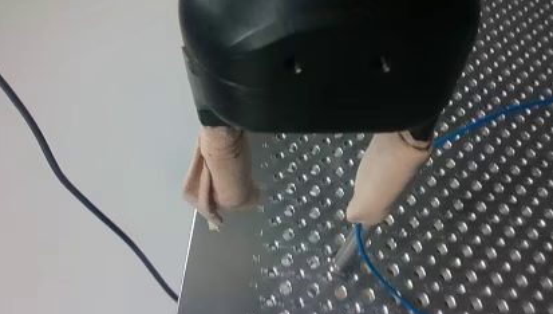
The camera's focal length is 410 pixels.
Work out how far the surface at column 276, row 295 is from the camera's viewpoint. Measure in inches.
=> Roughly 11.2 inches.
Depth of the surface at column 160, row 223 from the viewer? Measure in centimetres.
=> Looks like 31.1 centimetres.
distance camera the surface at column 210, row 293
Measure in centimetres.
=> The depth is 28.3 centimetres.
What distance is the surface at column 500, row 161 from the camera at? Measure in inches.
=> 14.5 inches.
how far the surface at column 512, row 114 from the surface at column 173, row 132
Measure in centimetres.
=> roughly 32.3 centimetres
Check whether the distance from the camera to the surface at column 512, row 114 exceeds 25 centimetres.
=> yep
